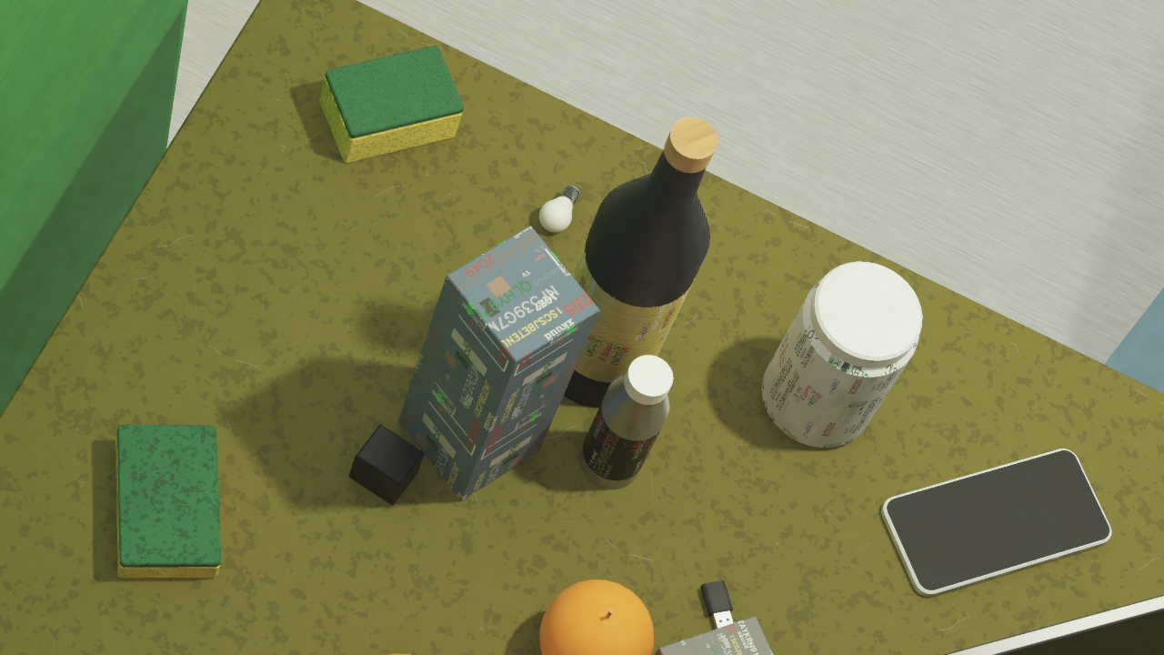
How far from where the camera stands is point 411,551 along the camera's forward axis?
6.505ft

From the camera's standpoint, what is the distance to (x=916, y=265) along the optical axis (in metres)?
3.175

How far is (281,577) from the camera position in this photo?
195.6 centimetres

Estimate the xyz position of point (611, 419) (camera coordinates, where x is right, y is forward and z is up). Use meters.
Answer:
(0.020, 1.957, -0.061)

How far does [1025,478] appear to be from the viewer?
6.868 feet

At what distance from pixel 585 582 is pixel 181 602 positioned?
0.264m

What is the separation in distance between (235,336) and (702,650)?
1.275 feet

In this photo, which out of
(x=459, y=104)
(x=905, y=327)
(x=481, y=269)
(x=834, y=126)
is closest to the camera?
(x=481, y=269)

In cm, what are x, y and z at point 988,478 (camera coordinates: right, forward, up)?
(28.6, 208.7, -10.7)

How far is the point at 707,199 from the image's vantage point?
7.084 ft

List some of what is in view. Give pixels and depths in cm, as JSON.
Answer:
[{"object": "sponge", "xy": [167, 501], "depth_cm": 193.7}]

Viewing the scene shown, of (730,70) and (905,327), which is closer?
(905,327)

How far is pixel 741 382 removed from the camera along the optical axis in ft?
6.869

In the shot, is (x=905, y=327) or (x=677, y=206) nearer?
(x=677, y=206)

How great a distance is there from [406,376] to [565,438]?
117 millimetres

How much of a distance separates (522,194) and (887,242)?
111.5 centimetres

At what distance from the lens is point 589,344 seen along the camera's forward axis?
6.529 ft

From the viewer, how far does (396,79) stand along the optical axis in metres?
2.106
